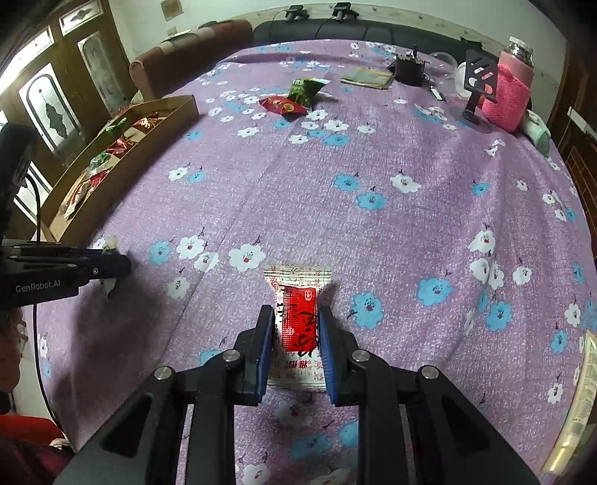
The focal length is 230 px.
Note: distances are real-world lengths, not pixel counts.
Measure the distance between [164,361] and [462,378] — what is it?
191mm

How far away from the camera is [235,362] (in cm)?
7.4

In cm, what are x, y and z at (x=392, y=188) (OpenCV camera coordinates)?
(8.1, -5.3, 17.7)

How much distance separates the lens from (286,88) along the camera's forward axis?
0.313 m

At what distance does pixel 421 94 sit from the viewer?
0.934 feet

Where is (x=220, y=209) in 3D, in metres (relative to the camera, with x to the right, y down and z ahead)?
(-0.063, -0.035, 0.184)

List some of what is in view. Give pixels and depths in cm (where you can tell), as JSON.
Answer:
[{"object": "black phone stand", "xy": [478, 82]}, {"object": "green snack", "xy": [306, 90], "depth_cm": 24.2}, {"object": "red snack", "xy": [284, 106], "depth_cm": 24.3}, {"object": "long pale packet", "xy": [578, 403]}, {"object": "pink-sleeved bottle", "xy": [511, 82]}, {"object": "small black box", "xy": [409, 69], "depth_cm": 28.5}]

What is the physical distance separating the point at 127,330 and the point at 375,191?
0.750 ft

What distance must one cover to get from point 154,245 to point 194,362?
109 millimetres

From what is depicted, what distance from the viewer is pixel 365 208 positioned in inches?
6.63

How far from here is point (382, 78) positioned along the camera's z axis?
312 mm

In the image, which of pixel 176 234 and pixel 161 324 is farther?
pixel 176 234

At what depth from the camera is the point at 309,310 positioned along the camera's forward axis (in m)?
0.110

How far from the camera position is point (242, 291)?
5.71 inches

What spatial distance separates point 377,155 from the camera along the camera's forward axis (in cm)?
20.2

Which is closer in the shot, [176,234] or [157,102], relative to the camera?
[176,234]

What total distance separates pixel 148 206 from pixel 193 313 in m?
0.138

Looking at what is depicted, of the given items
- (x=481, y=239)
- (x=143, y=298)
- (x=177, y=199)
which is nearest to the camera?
(x=481, y=239)
